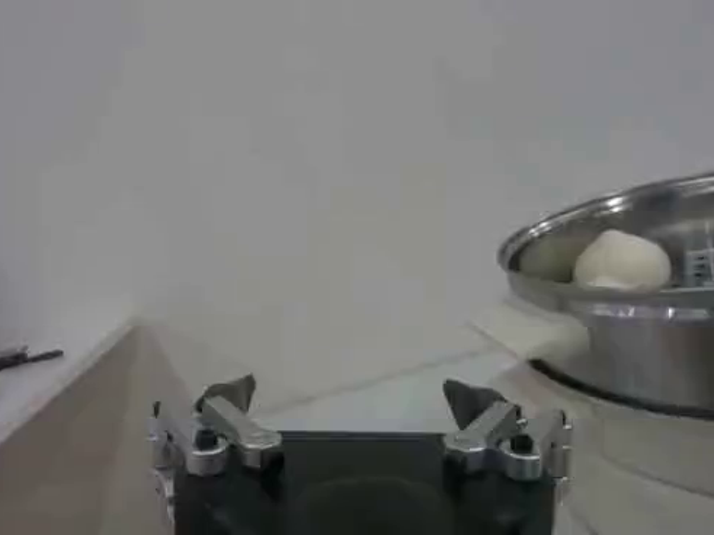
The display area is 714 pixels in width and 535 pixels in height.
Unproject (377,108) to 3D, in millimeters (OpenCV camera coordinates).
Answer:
(26, -212, 642)

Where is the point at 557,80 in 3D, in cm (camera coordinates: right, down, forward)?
(25.9, -24.2, 63.6)

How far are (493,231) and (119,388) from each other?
0.606 metres

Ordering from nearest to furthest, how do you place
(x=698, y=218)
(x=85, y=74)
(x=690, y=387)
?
1. (x=690, y=387)
2. (x=698, y=218)
3. (x=85, y=74)

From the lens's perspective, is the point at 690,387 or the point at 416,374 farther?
the point at 416,374

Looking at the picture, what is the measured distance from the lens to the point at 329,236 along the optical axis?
68.1 cm

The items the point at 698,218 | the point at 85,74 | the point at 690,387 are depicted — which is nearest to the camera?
the point at 690,387

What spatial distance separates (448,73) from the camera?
2.077 ft

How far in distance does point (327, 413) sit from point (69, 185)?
49.0 cm

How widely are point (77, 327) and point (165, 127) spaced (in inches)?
12.90

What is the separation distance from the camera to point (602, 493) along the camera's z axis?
14.00 inches

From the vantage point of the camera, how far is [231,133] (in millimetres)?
644

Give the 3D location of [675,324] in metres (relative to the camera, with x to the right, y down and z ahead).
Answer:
(0.169, 0.031, 0.265)

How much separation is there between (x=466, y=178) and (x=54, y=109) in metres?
0.571

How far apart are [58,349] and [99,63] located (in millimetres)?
387

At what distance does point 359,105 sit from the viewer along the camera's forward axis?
0.640 metres

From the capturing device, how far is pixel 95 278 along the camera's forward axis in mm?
680

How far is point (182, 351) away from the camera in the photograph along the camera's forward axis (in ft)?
2.334

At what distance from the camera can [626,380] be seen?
29.6 centimetres

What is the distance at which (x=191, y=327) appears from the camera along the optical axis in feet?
2.308

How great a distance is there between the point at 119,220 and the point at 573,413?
0.610 meters
